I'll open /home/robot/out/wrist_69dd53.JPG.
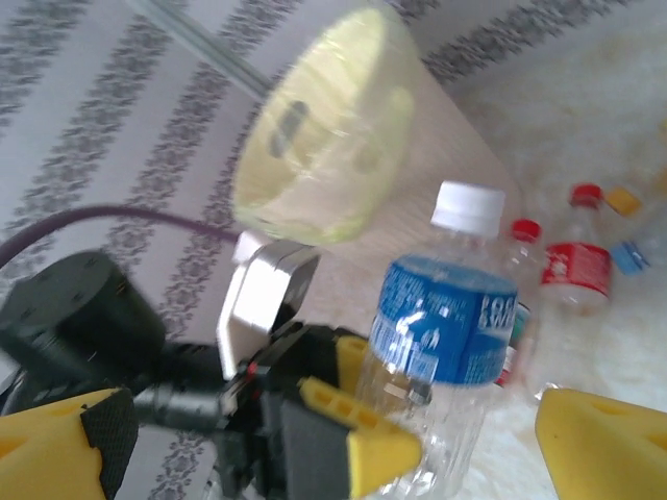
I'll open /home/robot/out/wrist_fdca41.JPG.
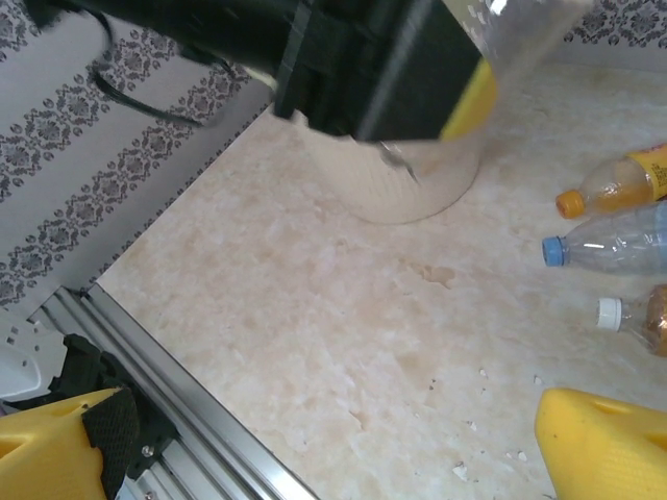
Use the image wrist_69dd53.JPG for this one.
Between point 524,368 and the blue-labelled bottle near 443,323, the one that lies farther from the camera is point 524,368.
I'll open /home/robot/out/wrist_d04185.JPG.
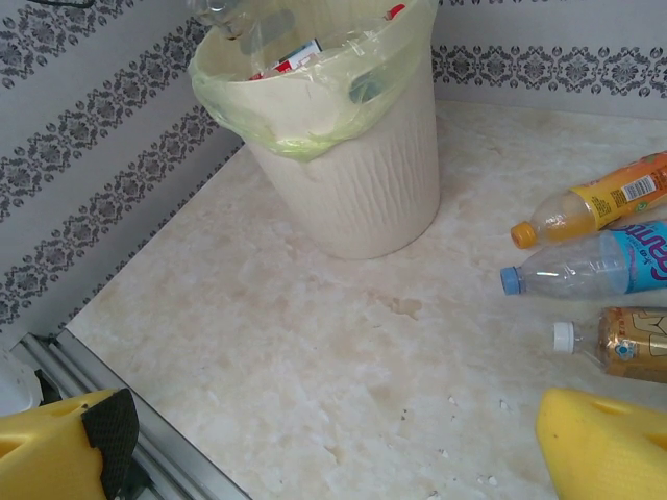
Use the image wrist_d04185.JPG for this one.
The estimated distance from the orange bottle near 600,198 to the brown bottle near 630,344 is 18.3 centimetres.
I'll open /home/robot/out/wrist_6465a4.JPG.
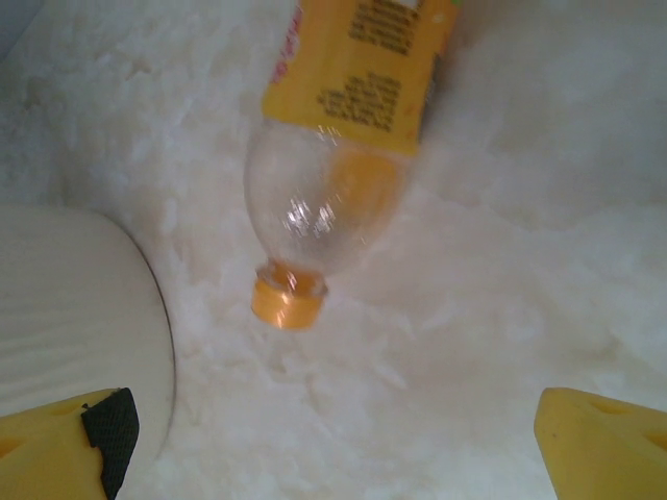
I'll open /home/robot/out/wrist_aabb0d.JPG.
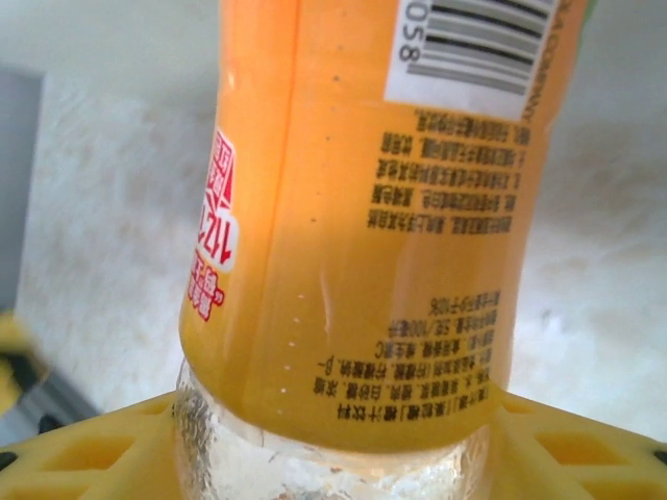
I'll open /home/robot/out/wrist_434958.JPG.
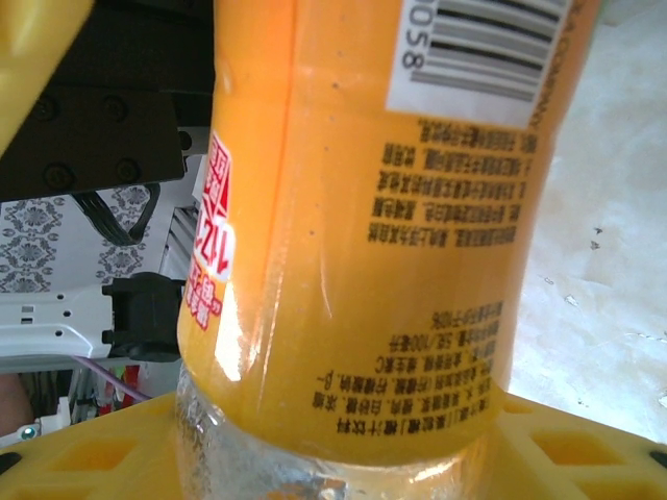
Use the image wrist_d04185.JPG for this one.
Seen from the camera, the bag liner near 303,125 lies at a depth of 39.5 centimetres.
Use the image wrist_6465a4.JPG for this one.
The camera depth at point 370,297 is 19.3 centimetres.
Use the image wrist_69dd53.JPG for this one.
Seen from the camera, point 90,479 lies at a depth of 7.8 centimetres.
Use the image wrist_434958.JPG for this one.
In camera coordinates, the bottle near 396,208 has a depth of 4.9 centimetres.
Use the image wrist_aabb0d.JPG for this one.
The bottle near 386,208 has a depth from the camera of 4.8 centimetres.
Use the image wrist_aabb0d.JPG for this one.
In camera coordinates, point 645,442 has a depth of 6.6 centimetres.
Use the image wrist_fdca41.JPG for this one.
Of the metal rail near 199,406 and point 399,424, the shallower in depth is point 399,424.
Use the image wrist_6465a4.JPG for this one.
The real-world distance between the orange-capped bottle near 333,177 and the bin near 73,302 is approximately 17.4 centimetres.
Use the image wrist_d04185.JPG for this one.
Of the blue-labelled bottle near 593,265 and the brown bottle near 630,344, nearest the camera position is the brown bottle.
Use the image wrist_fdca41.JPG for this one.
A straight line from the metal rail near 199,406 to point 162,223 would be 36.7 centimetres long.
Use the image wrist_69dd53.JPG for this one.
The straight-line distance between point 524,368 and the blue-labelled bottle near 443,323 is 33.2 centimetres.
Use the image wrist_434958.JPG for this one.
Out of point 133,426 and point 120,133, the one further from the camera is point 120,133.
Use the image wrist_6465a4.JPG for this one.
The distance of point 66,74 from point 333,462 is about 35.0 centimetres.
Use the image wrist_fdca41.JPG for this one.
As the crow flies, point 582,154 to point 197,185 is 63.0 centimetres.
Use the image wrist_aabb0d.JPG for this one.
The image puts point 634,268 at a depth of 16.9 centimetres.
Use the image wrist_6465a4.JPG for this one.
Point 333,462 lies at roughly 21.0 centimetres from the camera.
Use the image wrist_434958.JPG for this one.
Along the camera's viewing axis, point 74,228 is 65.2 centimetres out.
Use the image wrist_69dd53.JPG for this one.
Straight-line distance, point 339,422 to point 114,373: 12.6 centimetres.
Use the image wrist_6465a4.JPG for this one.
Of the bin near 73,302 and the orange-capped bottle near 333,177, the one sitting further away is the bin.
